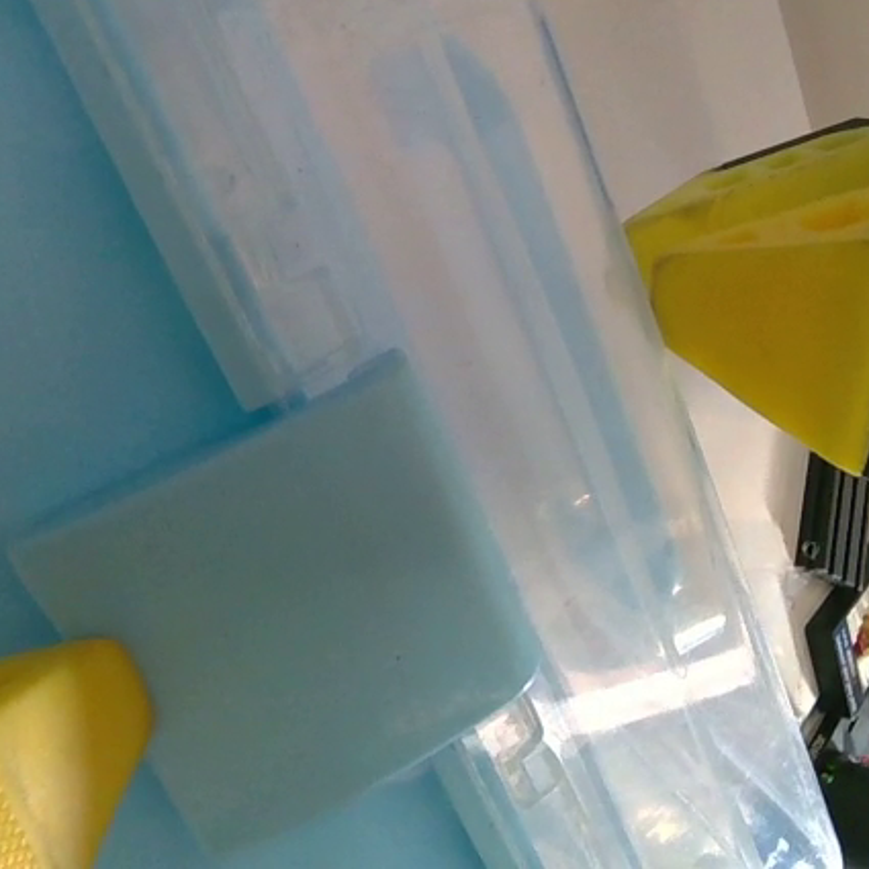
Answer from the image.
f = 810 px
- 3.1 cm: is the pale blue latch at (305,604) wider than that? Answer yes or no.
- yes
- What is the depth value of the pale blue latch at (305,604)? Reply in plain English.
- Its depth is about 10.0 cm.
